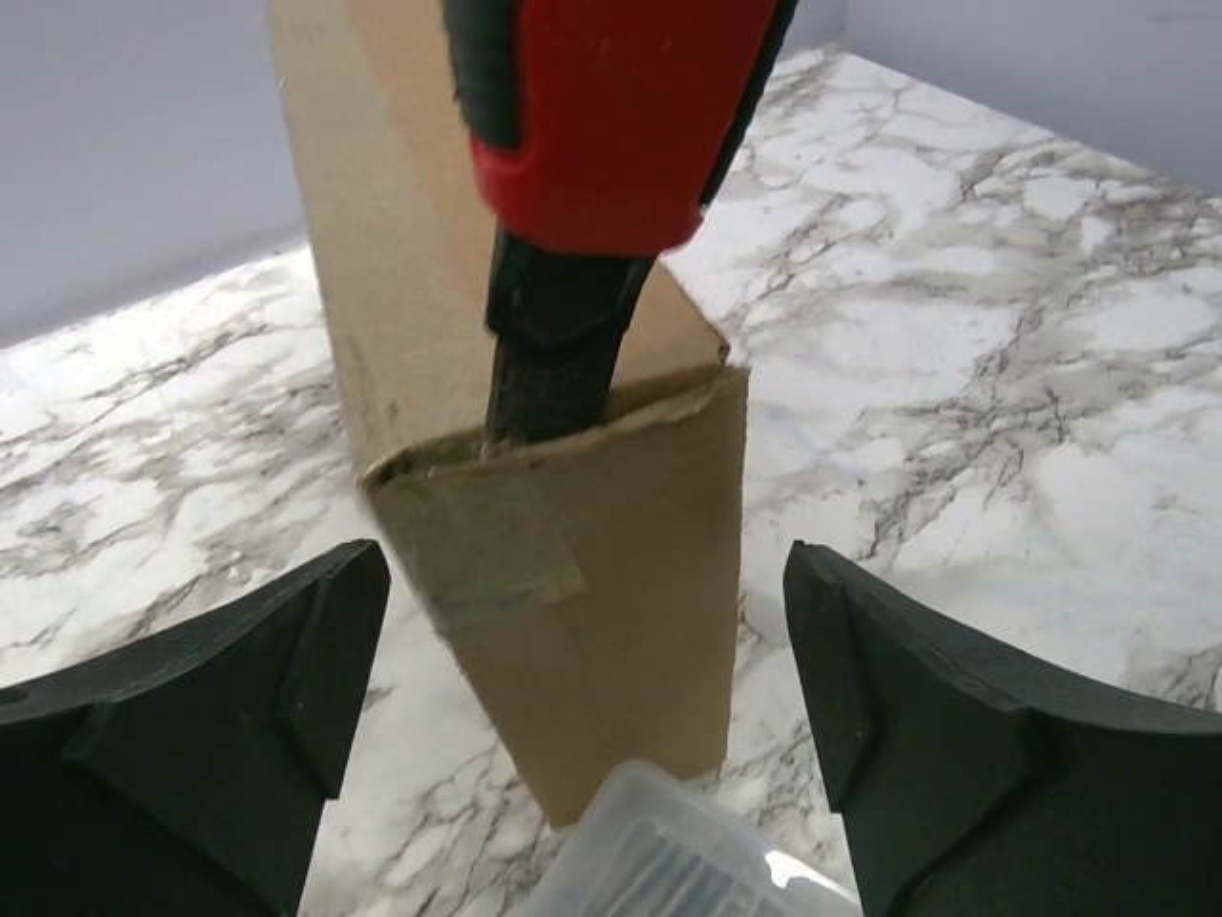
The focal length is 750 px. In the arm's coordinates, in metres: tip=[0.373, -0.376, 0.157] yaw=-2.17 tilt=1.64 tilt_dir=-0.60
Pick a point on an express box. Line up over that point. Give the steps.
Express box: pixel (592, 554)
Going straight down, the gripper lands at: (605, 707)
Error right in the image ~ 0.002 m
Error up in the image ~ -0.007 m, after correcting for the viewing angle (in raw pixels, the point is above the landing spot)
Image right, in the arm's axes = (cos(yaw), sin(yaw)) = (cos(-2.17), sin(-2.17)) = (-0.564, -0.826)
Image up, in the arm's axes = (-sin(yaw), cos(yaw)) = (0.826, -0.564)
Move = error right * image right + error up * image up = 0.002 * (-0.564, -0.826) + (-0.007) * (0.826, -0.564) = (-0.007, 0.002) m
Goal = tip + move = (0.373, -0.376) + (-0.007, 0.002) = (0.366, -0.374) m
Distance to move = sqrt((-0.007)**2 + 0.002**2) = 0.007 m
Lined up before the move (within 0.02 m)? 0.007 < 0.02, so yes
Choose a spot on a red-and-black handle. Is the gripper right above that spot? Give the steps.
Red-and-black handle: pixel (611, 117)
Going straight down, the gripper lands at: (605, 707)
Error right in the image ~ 0.011 m
Error up in the image ~ -0.017 m, after correcting for the viewing angle (in raw pixels, the point is above the landing spot)
Image right, in the arm's axes = (cos(yaw), sin(yaw)) = (cos(-2.17), sin(-2.17)) = (-0.564, -0.826)
Image up, in the arm's axes = (-sin(yaw), cos(yaw)) = (0.826, -0.564)
Move = error right * image right + error up * image up = 0.011 * (-0.564, -0.826) + (-0.017) * (0.826, -0.564) = (-0.020, 0.001) m
Goal = tip + move = (0.373, -0.376) + (-0.020, 0.001) = (0.353, -0.375) m
Distance to move = sqrt((-0.020)**2 + 0.001**2) = 0.02002 m
Lined up (within 0.02 m)? 0.02002 >= 0.02, so no
